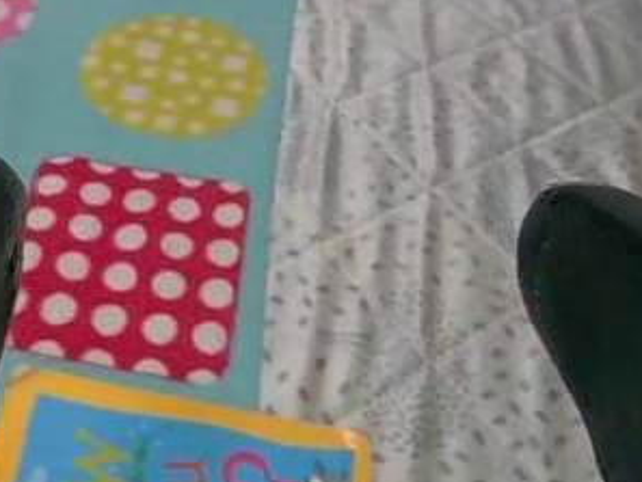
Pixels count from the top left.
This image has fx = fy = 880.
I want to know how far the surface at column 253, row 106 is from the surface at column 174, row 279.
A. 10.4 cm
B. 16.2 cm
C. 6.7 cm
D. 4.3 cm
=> B
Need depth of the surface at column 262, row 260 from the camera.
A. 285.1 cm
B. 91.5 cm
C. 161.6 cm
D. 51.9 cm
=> D
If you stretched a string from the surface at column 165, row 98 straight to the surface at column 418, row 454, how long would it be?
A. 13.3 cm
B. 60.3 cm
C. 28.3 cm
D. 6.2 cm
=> C
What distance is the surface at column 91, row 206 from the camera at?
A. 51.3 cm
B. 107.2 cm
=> A
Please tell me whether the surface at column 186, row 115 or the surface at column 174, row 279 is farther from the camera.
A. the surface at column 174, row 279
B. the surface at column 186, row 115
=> B
